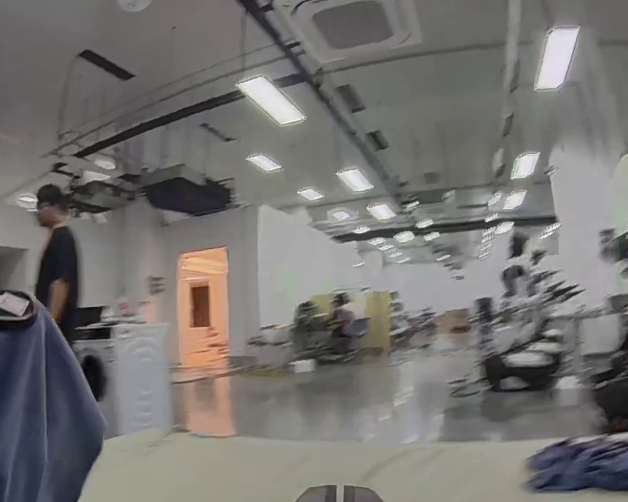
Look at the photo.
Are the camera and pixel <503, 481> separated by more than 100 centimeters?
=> Nope
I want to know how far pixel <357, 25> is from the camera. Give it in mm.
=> It's about 3372 millimeters away.
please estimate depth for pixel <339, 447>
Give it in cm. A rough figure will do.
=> 101 centimeters.
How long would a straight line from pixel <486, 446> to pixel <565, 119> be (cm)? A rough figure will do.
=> My estimate is 657 centimeters.
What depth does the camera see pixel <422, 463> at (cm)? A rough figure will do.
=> I'd say 83 centimeters.
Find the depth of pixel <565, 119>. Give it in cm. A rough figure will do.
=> I'd estimate 574 centimeters.
